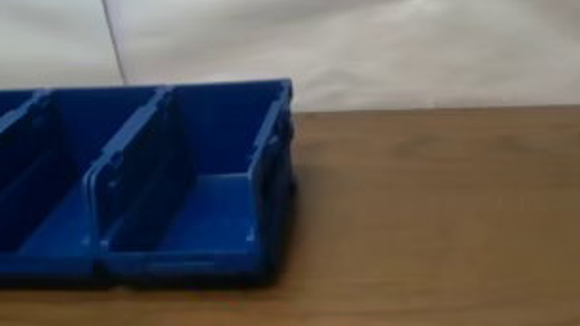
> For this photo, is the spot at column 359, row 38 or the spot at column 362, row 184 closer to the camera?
spot at column 362, row 184
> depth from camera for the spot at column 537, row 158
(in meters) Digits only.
0.497
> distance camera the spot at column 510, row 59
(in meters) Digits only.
0.556
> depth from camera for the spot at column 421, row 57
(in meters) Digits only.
0.565
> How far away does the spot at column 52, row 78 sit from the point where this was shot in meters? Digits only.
0.638
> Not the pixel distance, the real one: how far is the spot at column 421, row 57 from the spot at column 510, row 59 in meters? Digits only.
0.082
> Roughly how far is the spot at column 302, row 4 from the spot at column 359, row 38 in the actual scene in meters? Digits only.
0.058
